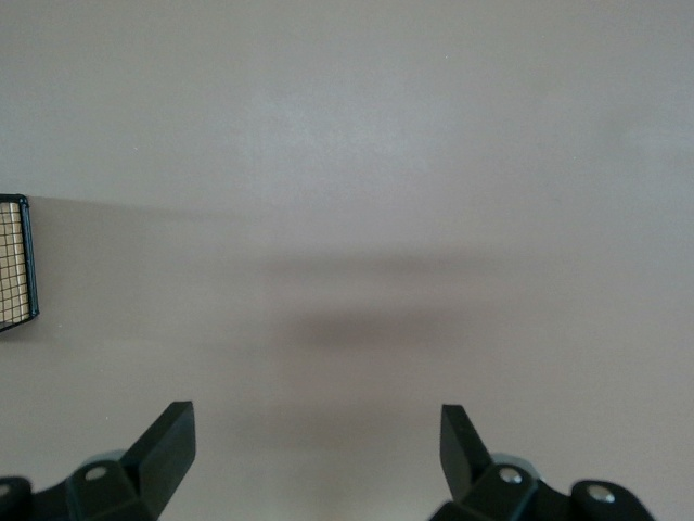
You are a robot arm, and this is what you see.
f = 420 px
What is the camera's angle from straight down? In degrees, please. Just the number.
9

